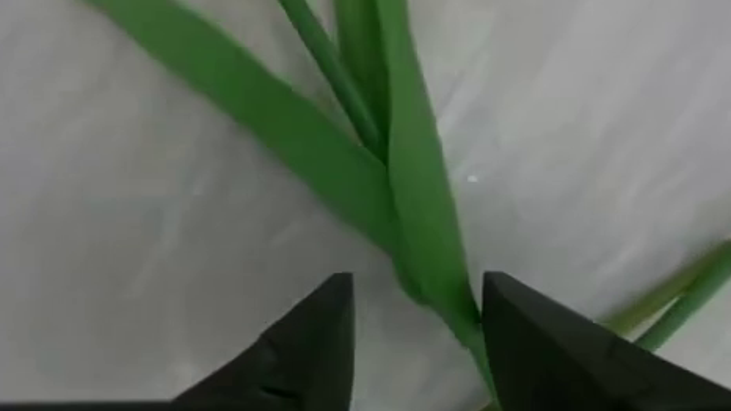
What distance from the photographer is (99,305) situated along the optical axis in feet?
0.369

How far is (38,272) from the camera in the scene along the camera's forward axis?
11.0 centimetres

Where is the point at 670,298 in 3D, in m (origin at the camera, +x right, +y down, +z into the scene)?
(0.082, 0.025, 0.135)

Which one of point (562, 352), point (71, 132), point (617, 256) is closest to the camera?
point (562, 352)

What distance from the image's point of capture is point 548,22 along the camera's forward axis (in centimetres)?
12.1

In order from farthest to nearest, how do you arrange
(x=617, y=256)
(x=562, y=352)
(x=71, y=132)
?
(x=617, y=256), (x=71, y=132), (x=562, y=352)

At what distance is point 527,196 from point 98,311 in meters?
0.104

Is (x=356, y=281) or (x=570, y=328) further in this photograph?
(x=356, y=281)

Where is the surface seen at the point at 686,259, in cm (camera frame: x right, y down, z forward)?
(8.7, 1.5, 13.6)

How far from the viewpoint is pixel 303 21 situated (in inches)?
4.27

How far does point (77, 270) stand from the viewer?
4.37 inches

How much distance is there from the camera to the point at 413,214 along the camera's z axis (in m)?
0.115

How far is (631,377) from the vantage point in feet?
0.209

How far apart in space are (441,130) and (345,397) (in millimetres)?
63

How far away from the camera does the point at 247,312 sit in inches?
4.65

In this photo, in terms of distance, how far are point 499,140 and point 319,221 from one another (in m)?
0.048

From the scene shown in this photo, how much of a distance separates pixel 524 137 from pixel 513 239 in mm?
25

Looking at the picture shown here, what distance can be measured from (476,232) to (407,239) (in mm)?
21

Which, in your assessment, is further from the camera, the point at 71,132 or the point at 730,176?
the point at 730,176

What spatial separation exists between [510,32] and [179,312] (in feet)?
0.331

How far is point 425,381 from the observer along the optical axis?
128 mm

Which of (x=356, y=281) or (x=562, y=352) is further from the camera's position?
(x=356, y=281)

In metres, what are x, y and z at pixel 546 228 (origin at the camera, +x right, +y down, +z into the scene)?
(0.046, 0.006, 0.128)
